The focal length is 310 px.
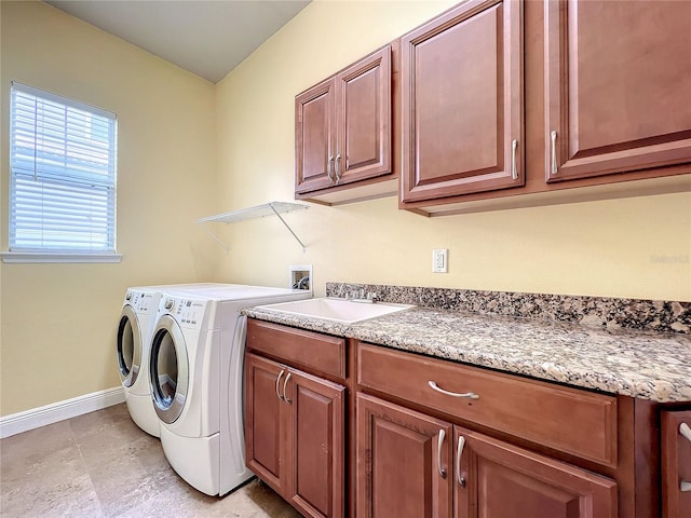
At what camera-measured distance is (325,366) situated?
45.4 inches

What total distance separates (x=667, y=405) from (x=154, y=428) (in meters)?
2.45

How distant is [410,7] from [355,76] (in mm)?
539

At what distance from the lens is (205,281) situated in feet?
9.98

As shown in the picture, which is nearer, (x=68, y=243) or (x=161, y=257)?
(x=68, y=243)

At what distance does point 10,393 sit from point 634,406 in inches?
125

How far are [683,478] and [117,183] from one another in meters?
3.28

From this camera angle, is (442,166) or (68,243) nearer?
(442,166)

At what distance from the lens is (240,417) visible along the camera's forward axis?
1.57 meters

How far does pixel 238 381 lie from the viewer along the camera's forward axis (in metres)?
1.56

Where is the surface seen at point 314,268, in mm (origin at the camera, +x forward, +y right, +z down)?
(2096, -210, 63)

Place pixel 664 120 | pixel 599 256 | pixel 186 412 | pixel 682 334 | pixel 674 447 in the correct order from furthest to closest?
pixel 186 412 → pixel 599 256 → pixel 682 334 → pixel 664 120 → pixel 674 447

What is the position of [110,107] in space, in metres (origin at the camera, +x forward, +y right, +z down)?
(2.44, -1.87, -1.21)

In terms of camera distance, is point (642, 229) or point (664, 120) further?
point (642, 229)

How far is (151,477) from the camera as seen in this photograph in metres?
1.63

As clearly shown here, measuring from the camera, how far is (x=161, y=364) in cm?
186

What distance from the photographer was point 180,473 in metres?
1.60

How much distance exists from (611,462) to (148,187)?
10.4ft

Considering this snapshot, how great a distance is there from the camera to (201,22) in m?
2.27

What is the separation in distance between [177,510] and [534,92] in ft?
7.31

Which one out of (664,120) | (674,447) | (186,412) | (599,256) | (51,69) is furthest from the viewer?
(51,69)

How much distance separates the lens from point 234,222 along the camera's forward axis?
284 cm

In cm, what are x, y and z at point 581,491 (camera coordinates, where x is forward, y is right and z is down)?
(65, 50, 50)
